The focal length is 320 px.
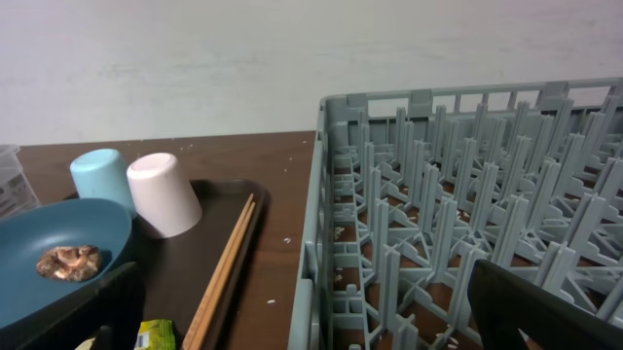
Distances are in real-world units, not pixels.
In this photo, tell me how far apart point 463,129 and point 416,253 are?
0.732 ft

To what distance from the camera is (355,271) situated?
296 mm

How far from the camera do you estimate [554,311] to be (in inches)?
2.51

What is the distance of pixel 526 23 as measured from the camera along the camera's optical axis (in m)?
0.490

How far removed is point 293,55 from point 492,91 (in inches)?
12.42

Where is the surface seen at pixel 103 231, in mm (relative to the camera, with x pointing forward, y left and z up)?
(362, 237, -67)

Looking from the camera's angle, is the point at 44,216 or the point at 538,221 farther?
the point at 44,216

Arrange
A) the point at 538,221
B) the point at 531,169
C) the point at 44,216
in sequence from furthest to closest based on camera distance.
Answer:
the point at 531,169, the point at 44,216, the point at 538,221

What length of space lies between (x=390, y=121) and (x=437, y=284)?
26.1 cm

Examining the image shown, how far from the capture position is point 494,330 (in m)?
0.081

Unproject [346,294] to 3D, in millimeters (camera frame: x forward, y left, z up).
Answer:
(264, -31, -101)

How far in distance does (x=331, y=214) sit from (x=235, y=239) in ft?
0.366

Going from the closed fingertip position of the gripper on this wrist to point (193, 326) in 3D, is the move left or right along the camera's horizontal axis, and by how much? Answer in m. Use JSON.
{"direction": "left", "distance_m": 0.097}

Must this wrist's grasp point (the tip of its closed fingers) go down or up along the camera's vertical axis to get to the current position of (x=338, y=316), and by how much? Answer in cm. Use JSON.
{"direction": "down", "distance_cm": 7.6}

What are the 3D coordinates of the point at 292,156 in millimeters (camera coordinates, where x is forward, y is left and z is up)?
(528, 27, 30)

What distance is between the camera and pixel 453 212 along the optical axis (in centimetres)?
24.2

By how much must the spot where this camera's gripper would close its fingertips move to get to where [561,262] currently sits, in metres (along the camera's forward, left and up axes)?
(0.111, -0.166, -0.023)

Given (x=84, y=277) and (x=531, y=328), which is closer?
(x=531, y=328)

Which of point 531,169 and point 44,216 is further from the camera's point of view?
point 531,169

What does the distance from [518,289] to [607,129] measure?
0.502 metres

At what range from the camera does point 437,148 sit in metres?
0.449

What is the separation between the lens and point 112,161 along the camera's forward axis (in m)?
0.381

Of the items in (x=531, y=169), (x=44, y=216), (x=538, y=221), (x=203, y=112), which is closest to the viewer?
(x=538, y=221)

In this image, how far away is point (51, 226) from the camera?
0.365 m

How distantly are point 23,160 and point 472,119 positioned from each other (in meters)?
0.814

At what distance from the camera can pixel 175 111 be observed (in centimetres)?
61.6

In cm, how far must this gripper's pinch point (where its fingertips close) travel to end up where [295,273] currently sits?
22.6
